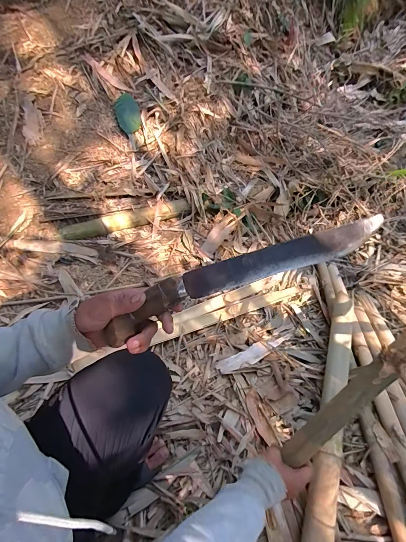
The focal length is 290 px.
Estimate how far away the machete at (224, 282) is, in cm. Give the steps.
Edges: (102, 331), (383, 216)
Real size ≈ 38.0 cm
Size in the image = sqrt((383 - 102)^2 + (331 - 216)^2) = 304 px
Depth = focal length * real size / size in the image = 290 * 38.0 / 304 = 36.2 cm
